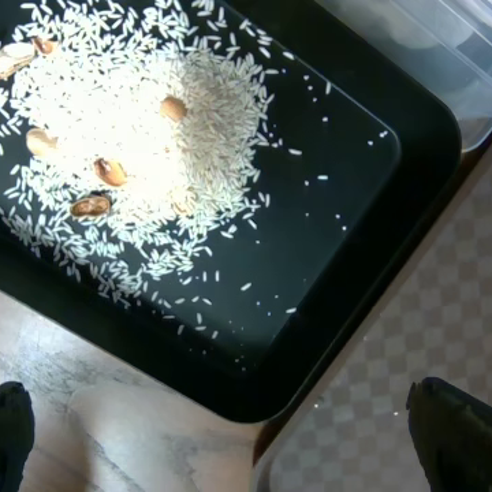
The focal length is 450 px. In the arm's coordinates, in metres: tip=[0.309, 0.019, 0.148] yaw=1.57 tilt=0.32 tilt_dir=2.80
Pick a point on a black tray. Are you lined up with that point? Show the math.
Black tray: at (325, 265)
Where the gripper would land: (185, 265)
Offset right in the picture ~ 0.080 m
Offset up in the picture ~ -0.002 m
Picture right, in the arm's axes = (cos(yaw), sin(yaw)) = (cos(1.57), sin(1.57)) = (0.001, 1.000)
Picture up, in the arm's axes = (-sin(yaw), cos(yaw)) = (-1.000, 0.001)
Move = offset right * picture right + offset up * picture up = 0.080 * (0.001, 1.000) + (-0.002) * (-1.000, 0.001) = (0.002, 0.080) m
Target = tip + move = (0.309, 0.019) + (0.002, 0.080) = (0.311, 0.099) m
Distance to move = sqrt(0.002**2 + 0.080**2) = 0.080 m
Lined up (within 0.02 m)? 0.080 >= 0.02, so no
